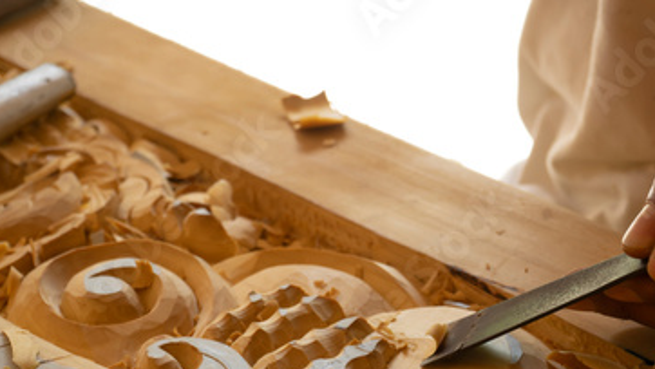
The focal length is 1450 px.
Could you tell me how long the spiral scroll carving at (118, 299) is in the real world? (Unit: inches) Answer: 3.2 in
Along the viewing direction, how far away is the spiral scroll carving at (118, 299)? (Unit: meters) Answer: 0.537 m
